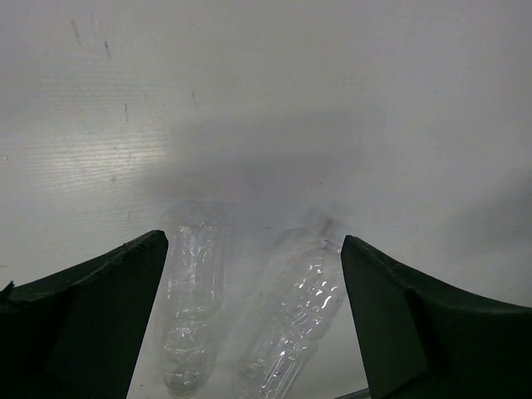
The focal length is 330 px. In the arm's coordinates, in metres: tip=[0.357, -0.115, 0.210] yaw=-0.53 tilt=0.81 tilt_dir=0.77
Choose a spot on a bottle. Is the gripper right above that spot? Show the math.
Bottle: at (307, 295)
Where the gripper would land: (210, 199)
Offset right in the image ≈ 0.110 m
Offset up in the image ≈ -0.115 m
Image right, in the arm's axes = (cos(yaw), sin(yaw)) = (cos(-0.53), sin(-0.53)) = (0.863, -0.506)
Image up, in the arm's axes = (-sin(yaw), cos(yaw)) = (0.506, 0.863)
Move = offset right × image right + offset up × image up = 0.110 × (0.863, -0.506) + (-0.115) × (0.506, 0.863) = (0.037, -0.155) m
New position = tip + move = (0.357, -0.115) + (0.037, -0.155) = (0.394, -0.270) m
Length of the move = √(0.037² + (-0.155)²) = 0.159 m
Lined up (within 0.02 m)? 0.159 ≥ 0.02, so no
